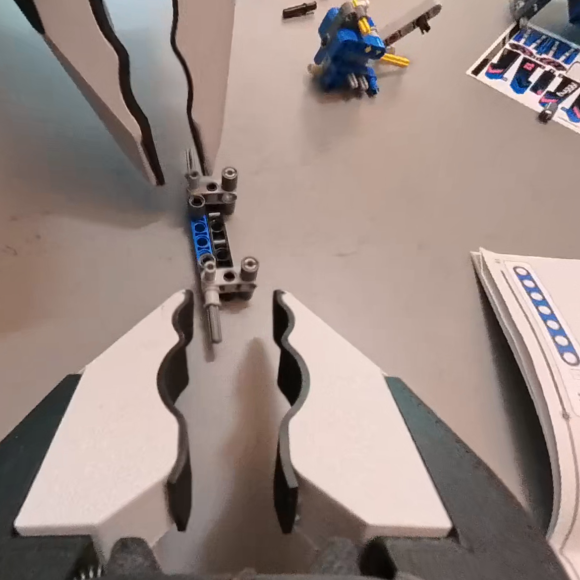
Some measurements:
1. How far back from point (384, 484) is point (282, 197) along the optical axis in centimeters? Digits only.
15
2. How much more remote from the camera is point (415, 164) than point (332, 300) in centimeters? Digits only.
5
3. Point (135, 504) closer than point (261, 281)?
Yes
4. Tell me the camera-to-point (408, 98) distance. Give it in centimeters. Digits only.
27
